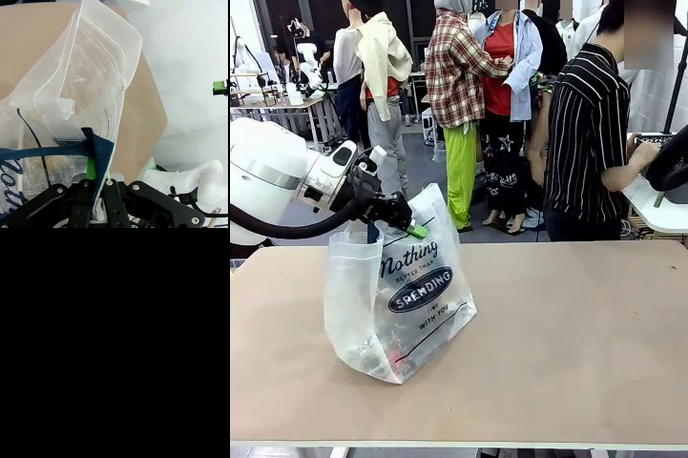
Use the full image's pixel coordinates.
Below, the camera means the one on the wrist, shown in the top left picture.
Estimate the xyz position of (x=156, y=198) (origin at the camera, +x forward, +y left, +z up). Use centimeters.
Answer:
(8.9, -2.5, -4.9)

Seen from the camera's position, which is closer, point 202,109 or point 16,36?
point 16,36

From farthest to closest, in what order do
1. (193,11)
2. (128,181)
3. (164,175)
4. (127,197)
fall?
(193,11), (164,175), (128,181), (127,197)

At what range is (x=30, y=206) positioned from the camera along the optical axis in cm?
8.0

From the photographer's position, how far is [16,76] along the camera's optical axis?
28.6 centimetres

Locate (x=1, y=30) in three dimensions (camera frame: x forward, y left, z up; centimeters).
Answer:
(26.4, 22.4, 16.9)

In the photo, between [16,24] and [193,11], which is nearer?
[16,24]

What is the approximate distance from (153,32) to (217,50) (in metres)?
0.47

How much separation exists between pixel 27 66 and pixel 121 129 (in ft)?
1.04

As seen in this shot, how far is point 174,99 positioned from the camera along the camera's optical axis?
3.802 feet

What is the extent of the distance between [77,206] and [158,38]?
1199 mm

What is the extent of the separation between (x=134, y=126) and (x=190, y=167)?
94.8 cm

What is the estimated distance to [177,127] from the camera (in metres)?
1.23

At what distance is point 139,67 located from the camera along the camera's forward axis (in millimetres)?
683

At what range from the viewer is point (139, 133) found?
585mm

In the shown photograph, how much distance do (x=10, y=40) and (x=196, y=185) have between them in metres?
0.77

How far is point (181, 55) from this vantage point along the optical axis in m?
1.01

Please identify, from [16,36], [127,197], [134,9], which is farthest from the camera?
[134,9]

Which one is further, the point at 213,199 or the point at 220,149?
the point at 220,149

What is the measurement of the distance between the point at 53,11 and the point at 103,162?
0.43m

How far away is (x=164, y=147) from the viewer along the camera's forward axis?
1.35 meters

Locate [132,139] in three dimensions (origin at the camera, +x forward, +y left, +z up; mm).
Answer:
(544, -60, -82)

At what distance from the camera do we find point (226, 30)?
0.76 meters
